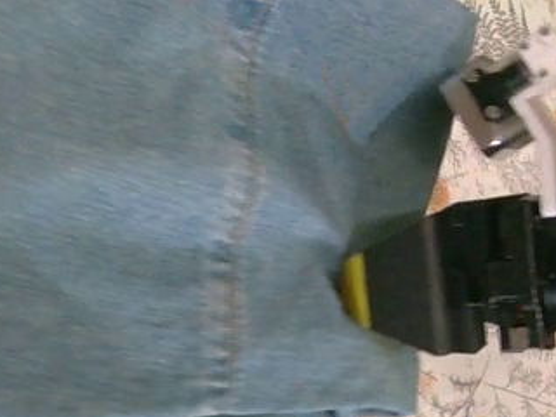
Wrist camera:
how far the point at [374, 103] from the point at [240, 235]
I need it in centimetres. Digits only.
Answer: 11.2
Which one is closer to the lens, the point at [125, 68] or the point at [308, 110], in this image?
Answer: point at [125, 68]
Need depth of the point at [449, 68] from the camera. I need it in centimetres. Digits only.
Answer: 34.9
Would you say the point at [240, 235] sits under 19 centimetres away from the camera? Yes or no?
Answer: no
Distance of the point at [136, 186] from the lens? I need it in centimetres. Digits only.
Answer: 25.3
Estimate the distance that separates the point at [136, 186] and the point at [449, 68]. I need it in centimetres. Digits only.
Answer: 17.8
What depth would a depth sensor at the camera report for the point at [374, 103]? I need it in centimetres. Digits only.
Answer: 34.8
